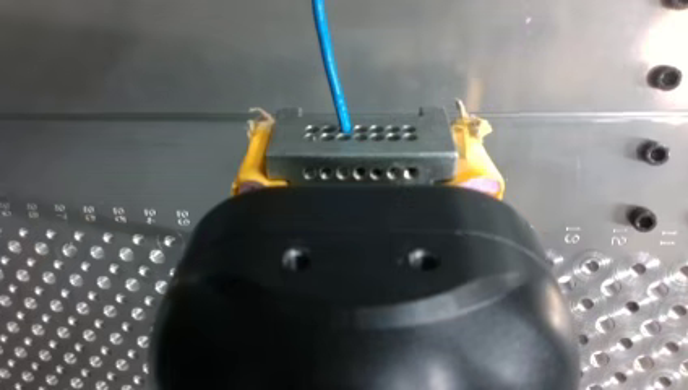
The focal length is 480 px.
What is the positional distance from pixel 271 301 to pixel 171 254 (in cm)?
22.7

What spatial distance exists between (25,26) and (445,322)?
0.279 m

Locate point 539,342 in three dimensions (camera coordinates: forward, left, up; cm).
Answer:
(7.5, -3.0, -2.2)

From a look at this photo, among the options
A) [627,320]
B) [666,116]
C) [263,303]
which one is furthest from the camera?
[627,320]

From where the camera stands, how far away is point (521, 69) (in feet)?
0.682

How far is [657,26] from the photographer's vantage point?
0.630 ft

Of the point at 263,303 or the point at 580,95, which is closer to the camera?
the point at 263,303

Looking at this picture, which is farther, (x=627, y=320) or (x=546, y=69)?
(x=627, y=320)

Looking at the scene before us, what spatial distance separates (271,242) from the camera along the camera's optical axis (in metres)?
0.081

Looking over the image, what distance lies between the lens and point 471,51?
8.27 inches

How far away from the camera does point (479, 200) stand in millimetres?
92

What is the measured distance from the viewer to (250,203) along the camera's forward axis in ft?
0.302

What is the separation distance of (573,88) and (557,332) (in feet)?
0.520

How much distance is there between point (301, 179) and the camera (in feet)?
0.403

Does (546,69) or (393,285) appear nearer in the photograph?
(393,285)

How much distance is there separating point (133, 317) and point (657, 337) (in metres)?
0.288

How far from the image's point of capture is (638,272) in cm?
22.5

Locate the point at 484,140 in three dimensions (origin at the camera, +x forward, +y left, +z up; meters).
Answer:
(0.221, -0.064, 0.027)

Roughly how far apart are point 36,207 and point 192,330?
269 mm

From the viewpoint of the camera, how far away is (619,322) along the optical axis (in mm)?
235

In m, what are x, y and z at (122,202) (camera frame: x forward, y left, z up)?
(0.276, 0.125, -0.001)

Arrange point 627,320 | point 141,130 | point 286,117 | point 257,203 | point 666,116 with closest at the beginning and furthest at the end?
point 257,203 → point 286,117 → point 666,116 → point 627,320 → point 141,130

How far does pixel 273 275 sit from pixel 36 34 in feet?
0.827
